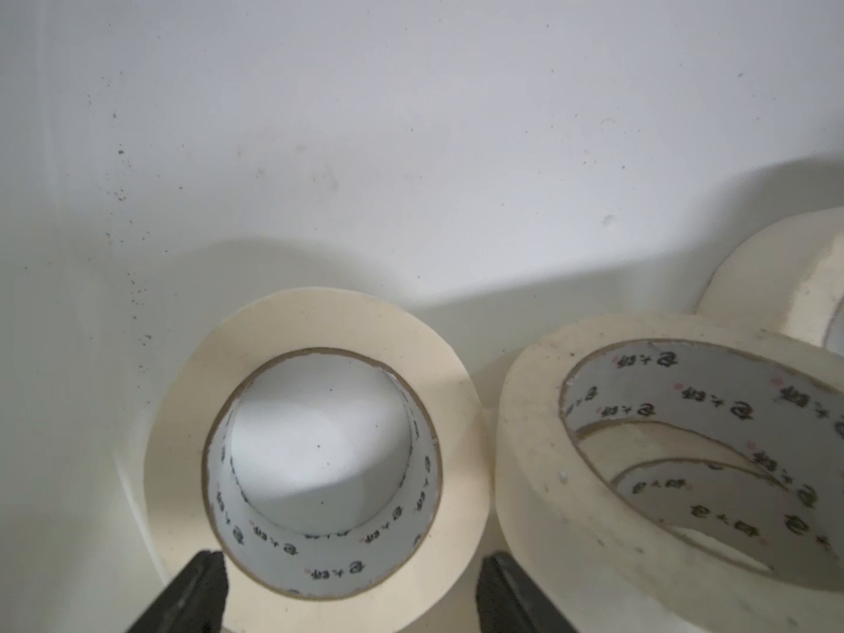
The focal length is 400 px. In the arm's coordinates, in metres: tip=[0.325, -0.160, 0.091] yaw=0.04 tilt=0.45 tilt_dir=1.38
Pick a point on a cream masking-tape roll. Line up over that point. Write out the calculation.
Cream masking-tape roll: at (835, 278)
Going straight down, the gripper lands at: (344, 473)
Error right in the image ≈ 0.173 m
Error up in the image ≈ 0.071 m
Image right, in the arm's axes = (cos(yaw), sin(yaw)) = (cos(0.04), sin(0.04)) = (0.999, 0.040)
Image up, in the arm's axes = (-sin(yaw), cos(yaw)) = (-0.040, 0.999)
Move = error right × image right + error up × image up = 0.173 × (0.999, 0.040) + 0.071 × (-0.040, 0.999) = (0.170, 0.078) m
Target = tip + move = (0.325, -0.160) + (0.170, 0.078) = (0.495, -0.082) m
Distance to move = √(0.170² + 0.078²) = 0.187 m
Already lined up (within 0.02 m)? 0.187 ≥ 0.02, so no
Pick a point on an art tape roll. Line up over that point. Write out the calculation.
Art tape roll: at (321, 389)
Going straight down, the gripper lands at: (344, 473)
Error right in the image ≈ -0.010 m
Error up in the image ≈ 0.032 m
Image right, in the arm's axes = (cos(yaw), sin(yaw)) = (cos(0.04), sin(0.04)) = (0.999, 0.040)
Image up, in the arm's axes = (-sin(yaw), cos(yaw)) = (-0.040, 0.999)
Move = error right × image right + error up × image up = -0.010 × (0.999, 0.040) + 0.032 × (-0.040, 0.999) = (-0.011, 0.032) m
Target = tip + move = (0.325, -0.160) + (-0.011, 0.032) = (0.314, -0.128) m
Distance to move = √((-0.011)² + 0.032²) = 0.034 m
Already lined up (within 0.02 m)? 0.034 ≥ 0.02, so no
